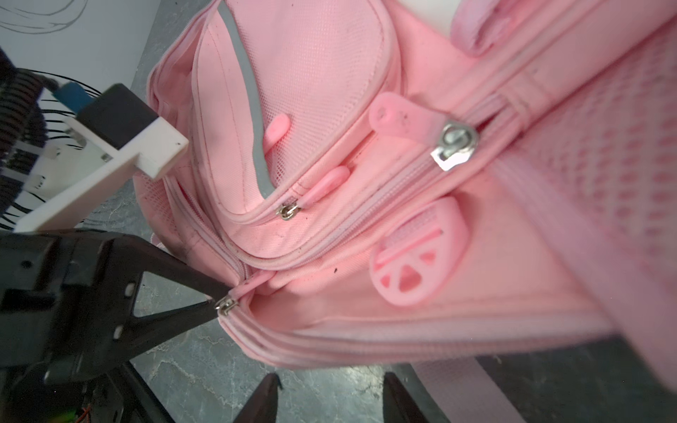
how far till the fingertips are even with the pink strap seen at <480, 24>
Tell me briefly. Looks like 2.5 cm.
In the gripper's frame of reference, is the pink strap seen at <480, 24> up or down from the jaws' axis, and how much? Answer in a sentence. That's 10.4 cm up, gripper frame.
Tell me which way, left or right, the TCP should go for the pink strap seen at <480, 24>. Tell me briefly. Right.
